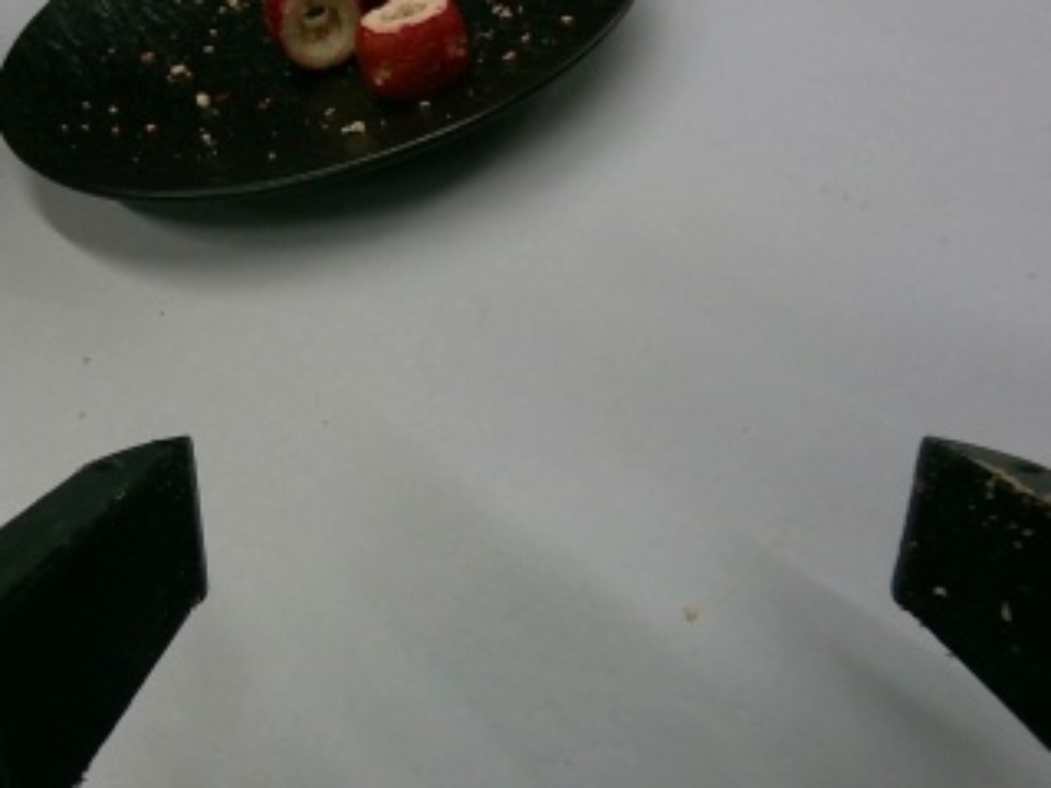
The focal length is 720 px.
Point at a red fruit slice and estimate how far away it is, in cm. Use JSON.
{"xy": [392, 41], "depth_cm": 18.4}
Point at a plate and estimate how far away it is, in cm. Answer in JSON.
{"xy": [156, 106], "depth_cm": 22.0}
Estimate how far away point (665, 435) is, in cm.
13.8
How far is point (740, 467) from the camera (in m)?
0.131
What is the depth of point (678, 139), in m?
0.189
